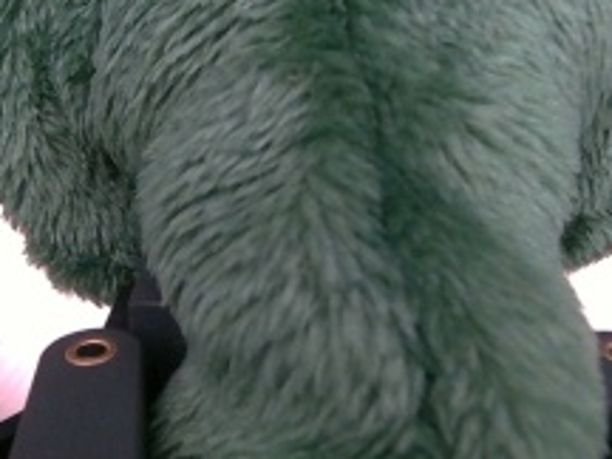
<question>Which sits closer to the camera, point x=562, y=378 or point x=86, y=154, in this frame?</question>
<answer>Point x=562, y=378</answer>
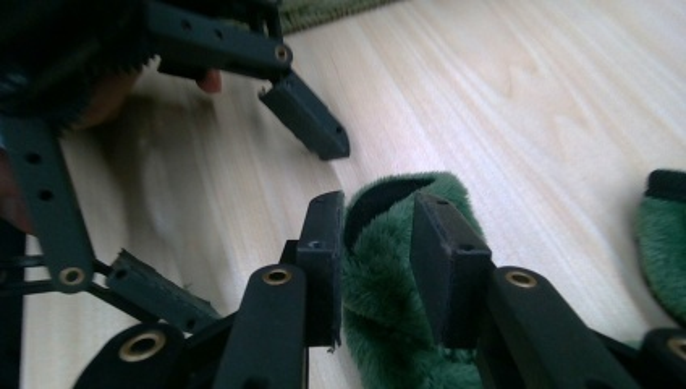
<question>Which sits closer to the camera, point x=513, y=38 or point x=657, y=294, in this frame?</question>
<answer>Point x=657, y=294</answer>
